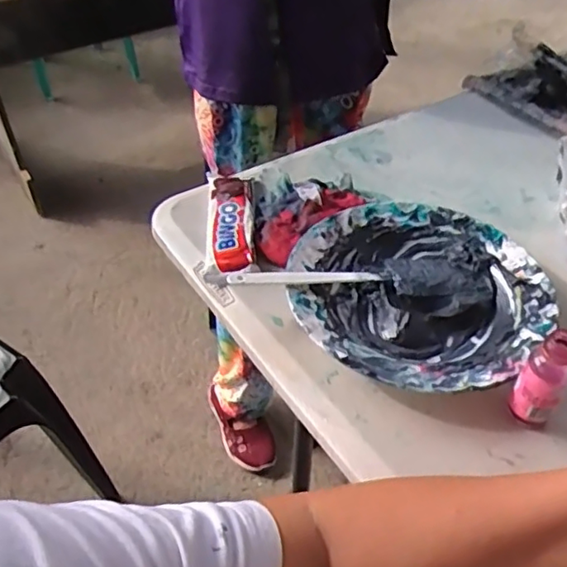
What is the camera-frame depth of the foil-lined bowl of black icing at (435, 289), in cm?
52.8
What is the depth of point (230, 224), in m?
0.587
